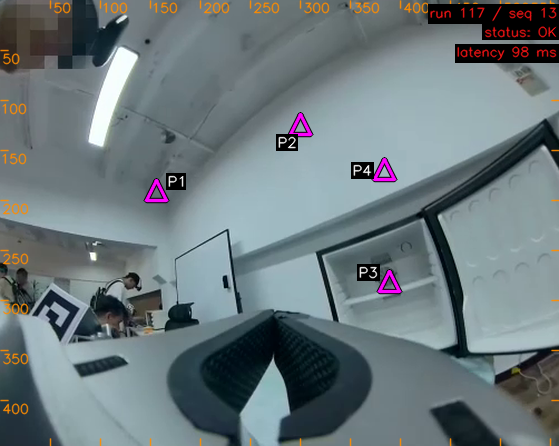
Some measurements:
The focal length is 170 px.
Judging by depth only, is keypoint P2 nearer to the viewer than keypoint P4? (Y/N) N.
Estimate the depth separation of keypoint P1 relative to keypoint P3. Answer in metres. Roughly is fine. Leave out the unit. 2.1
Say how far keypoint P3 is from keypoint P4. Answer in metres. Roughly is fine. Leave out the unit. 0.7
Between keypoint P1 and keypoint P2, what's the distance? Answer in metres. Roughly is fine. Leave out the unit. 2.8
